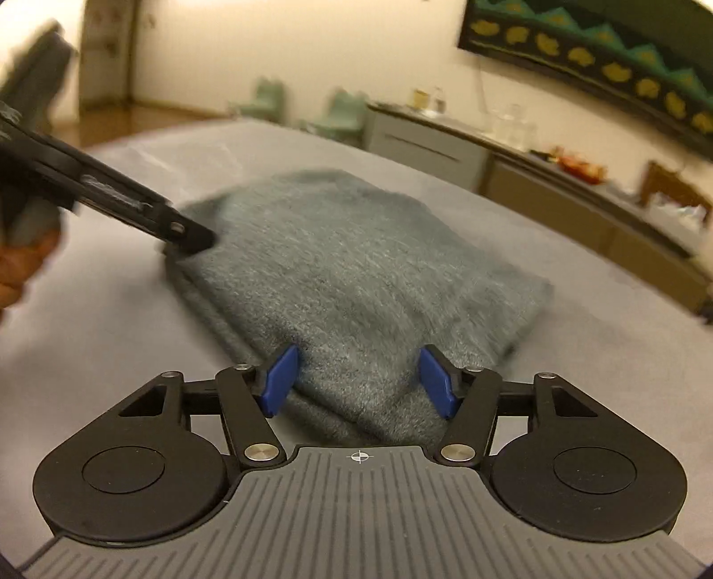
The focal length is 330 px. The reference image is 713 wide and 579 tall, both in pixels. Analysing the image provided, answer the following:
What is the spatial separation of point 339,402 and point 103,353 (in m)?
0.172

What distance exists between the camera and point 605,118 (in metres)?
1.129

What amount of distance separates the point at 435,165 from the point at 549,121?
66.5 centimetres

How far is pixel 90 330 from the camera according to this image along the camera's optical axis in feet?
0.597

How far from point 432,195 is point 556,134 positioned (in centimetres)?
136.4

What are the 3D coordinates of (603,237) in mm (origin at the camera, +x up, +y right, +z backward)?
(215, 990, -1100)

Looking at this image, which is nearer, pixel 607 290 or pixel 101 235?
pixel 101 235

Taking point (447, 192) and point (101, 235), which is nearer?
point (101, 235)

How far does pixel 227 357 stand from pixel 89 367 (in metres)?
0.104

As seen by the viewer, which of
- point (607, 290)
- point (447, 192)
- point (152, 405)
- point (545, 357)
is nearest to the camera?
point (152, 405)

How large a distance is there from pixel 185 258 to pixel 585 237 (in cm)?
141.9

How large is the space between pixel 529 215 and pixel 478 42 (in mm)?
915

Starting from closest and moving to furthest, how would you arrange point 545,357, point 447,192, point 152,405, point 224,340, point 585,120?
point 152,405
point 224,340
point 545,357
point 447,192
point 585,120

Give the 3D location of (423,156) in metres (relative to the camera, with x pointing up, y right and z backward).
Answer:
(0.615, 0.274, -1.431)

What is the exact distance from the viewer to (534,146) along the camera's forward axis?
4.621ft

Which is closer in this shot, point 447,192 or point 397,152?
point 447,192

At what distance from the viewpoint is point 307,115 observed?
2041 mm

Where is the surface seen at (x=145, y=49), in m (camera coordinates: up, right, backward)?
(2.979, -2.717, -2.579)

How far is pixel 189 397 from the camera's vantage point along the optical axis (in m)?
0.080

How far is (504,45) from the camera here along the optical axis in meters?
1.164

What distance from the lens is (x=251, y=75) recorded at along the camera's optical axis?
2.094 metres

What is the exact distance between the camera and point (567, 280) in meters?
0.351

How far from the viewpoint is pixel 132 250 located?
0.262 m
